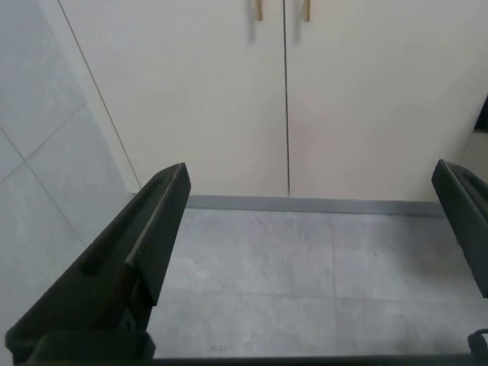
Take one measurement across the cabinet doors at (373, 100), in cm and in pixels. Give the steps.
Actual span ≈ 41.4 cm
Edges: (288, 100), (484, 100)
Span in the image = 484 - 288 = 196 px
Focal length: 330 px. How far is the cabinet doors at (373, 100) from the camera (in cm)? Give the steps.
Depth = focal length · actual span / span in the image = 330 · 41.4 / 196 = 69.7 cm
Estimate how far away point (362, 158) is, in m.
0.819
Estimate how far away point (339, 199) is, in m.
1.006
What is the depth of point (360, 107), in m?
0.719
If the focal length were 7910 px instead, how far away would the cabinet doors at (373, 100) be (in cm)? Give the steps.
Depth = focal length · actual span / span in the image = 7910 · 41.4 / 196 = 1670.8 cm
